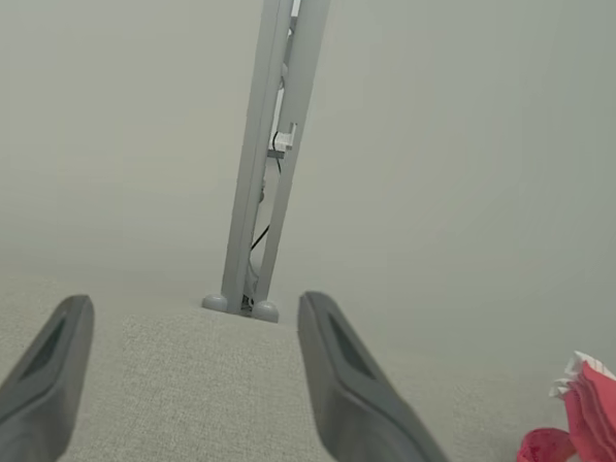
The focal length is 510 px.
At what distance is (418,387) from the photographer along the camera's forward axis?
409 mm

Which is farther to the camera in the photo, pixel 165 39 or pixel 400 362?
pixel 165 39

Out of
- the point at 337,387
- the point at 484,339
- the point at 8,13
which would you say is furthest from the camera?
the point at 484,339

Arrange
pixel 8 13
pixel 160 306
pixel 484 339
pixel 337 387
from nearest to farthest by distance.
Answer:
pixel 337 387 < pixel 160 306 < pixel 8 13 < pixel 484 339

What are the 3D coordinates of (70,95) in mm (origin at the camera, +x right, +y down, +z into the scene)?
(-314, -185, 645)

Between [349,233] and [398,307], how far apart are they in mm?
134

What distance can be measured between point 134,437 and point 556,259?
63.2 cm

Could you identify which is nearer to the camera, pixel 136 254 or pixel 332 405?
pixel 332 405

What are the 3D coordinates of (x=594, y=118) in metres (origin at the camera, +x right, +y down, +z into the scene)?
(0.326, -0.129, 0.683)

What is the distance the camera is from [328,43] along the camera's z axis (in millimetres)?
651

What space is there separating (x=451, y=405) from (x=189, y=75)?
486mm

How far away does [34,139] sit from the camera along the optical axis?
659 mm

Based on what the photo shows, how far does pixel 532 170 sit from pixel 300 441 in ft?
1.716

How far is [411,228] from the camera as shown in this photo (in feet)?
2.386

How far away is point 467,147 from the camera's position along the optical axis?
0.693m

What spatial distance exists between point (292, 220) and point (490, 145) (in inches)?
10.09

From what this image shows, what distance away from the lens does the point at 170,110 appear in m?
0.662

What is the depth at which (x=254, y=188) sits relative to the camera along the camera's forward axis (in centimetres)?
70.5

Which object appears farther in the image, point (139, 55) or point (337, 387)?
point (139, 55)

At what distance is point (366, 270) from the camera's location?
747 mm

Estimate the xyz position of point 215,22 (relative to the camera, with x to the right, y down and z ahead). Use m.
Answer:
(-0.114, -0.256, 0.632)

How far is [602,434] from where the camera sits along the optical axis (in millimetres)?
271

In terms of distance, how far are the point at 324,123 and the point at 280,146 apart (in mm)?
63
